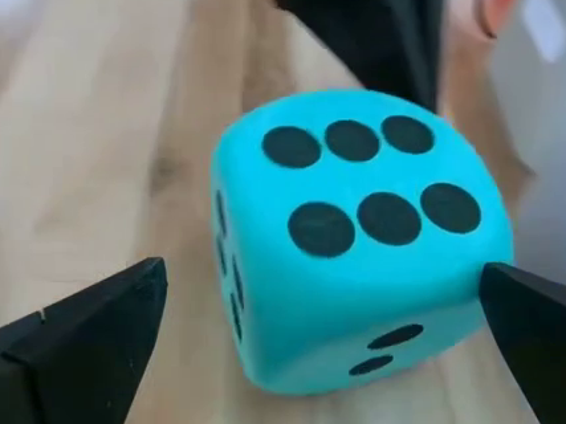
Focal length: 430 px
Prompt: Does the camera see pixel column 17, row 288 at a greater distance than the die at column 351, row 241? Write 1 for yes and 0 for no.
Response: 1

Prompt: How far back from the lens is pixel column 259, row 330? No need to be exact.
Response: 0.11 meters

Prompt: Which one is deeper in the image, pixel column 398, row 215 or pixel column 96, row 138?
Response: Pixel column 96, row 138

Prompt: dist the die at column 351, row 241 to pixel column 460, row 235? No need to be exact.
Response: 0.03 meters

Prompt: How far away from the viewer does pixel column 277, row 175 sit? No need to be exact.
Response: 0.11 meters

